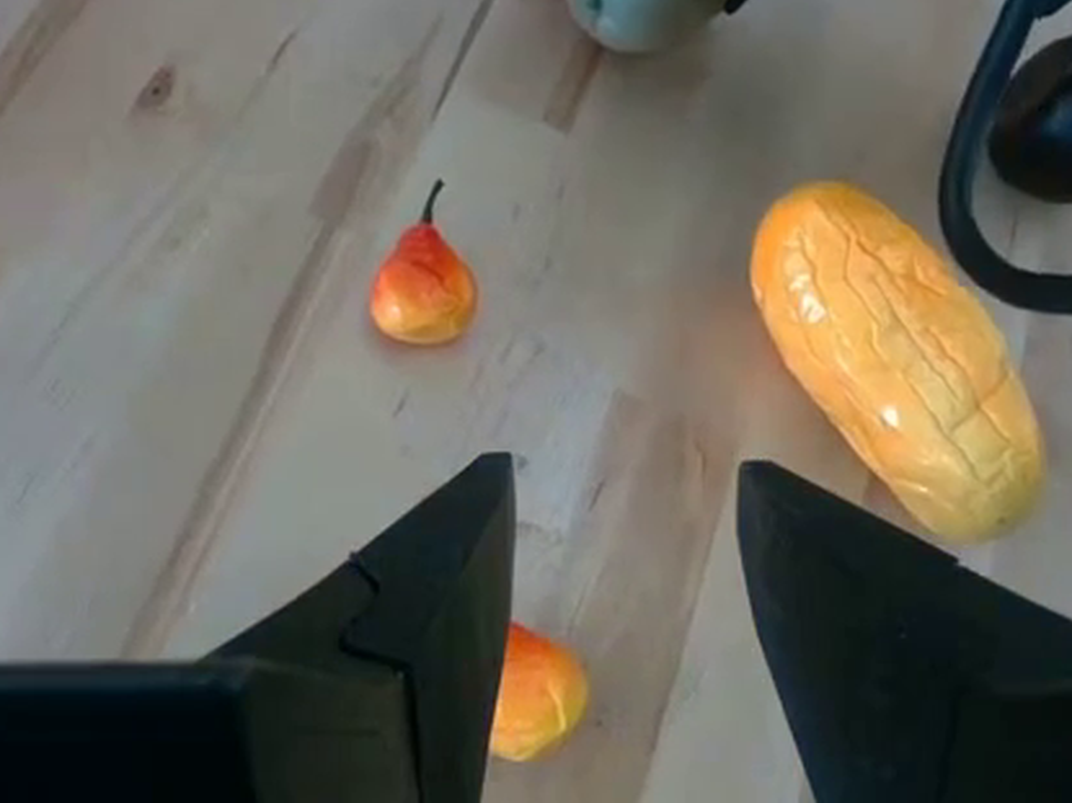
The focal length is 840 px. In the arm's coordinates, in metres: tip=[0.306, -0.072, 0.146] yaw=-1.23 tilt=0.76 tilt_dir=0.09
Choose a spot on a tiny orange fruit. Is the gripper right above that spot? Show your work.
Tiny orange fruit: pixel (533, 688)
Spot straight below the gripper: (474, 595)
Error right in the image ≈ 0.013 m
Error up in the image ≈ -0.024 m
Image right, in the arm's axes = (cos(yaw), sin(yaw)) = (cos(-1.23), sin(-1.23)) = (0.334, -0.942)
Image up, in the arm's axes = (-sin(yaw), cos(yaw)) = (0.942, 0.334)
Move = error right · image right + error up · image up = 0.013 · (0.334, -0.942) + (-0.024) · (0.942, 0.334) = (-0.018, -0.020) m
Goal = tip + move = (0.306, -0.072) + (-0.018, -0.020) = (0.288, -0.092) m
Distance to move = √((-0.018)² + (-0.020)²) = 0.027 m
Lined up (within 0.02 m)? 0.027 ≥ 0.02, so no
